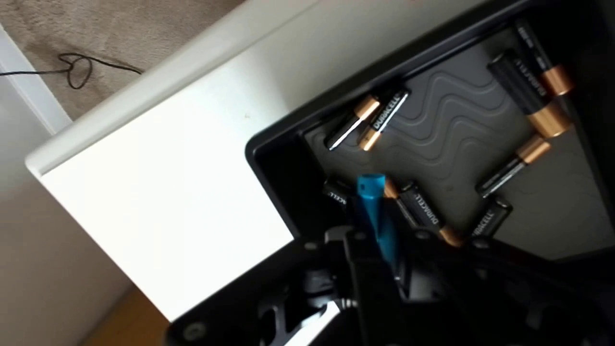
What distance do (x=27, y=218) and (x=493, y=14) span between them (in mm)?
1276

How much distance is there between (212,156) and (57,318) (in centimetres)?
109.1

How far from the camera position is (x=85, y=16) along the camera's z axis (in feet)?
3.282

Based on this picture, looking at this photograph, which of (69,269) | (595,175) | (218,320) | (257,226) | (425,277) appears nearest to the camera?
(218,320)

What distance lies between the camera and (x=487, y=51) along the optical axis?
0.181 m

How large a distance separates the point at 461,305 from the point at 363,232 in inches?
1.89

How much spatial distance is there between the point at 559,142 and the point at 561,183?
2.6 cm

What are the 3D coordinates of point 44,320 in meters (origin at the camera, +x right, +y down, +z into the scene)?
(-0.749, 0.410, 0.998)

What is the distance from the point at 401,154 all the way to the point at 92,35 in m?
1.126

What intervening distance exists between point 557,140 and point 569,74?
3.6 centimetres

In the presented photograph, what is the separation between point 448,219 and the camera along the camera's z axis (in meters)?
0.228

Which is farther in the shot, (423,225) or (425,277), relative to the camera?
(423,225)

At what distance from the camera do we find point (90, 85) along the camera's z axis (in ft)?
3.635

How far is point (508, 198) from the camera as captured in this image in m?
0.211

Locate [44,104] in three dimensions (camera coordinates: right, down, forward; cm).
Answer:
(-85.8, -23.1, 114.1)

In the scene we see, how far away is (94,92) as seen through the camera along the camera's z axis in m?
1.117

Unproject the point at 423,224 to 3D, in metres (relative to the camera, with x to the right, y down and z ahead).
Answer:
(0.073, 0.032, 0.228)

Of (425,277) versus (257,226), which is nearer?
(425,277)

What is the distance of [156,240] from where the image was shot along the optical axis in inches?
13.32

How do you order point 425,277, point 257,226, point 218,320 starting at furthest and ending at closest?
1. point 257,226
2. point 425,277
3. point 218,320

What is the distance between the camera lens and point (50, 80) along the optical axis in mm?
1142

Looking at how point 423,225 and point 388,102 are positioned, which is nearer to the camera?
point 388,102

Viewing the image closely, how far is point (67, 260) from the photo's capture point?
108.8cm
